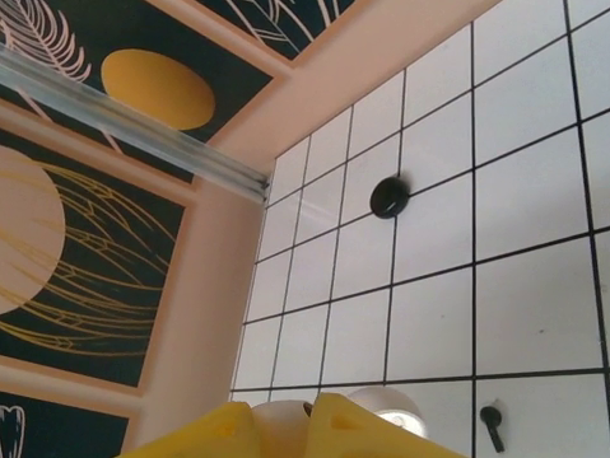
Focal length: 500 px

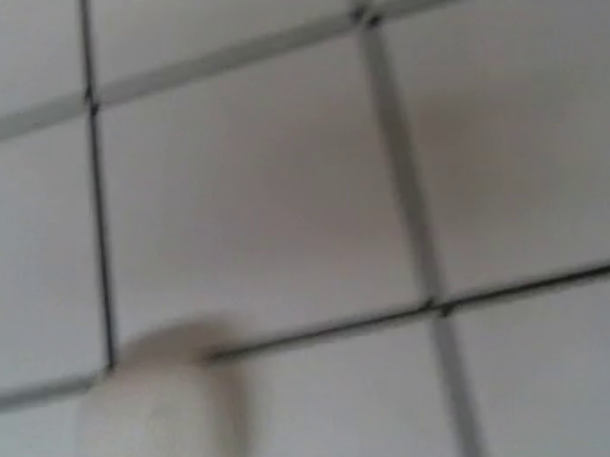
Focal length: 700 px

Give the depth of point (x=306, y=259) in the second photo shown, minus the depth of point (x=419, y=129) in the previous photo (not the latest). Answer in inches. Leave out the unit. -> -14.9
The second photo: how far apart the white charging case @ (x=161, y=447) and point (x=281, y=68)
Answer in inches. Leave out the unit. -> 5.0
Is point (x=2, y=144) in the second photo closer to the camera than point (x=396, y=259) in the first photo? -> Yes
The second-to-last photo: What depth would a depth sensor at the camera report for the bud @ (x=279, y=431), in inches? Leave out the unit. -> 3.6
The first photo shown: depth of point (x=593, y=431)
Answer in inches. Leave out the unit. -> 12.8
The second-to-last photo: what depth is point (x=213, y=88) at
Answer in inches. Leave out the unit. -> 29.4
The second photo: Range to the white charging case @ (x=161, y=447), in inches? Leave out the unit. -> 7.5
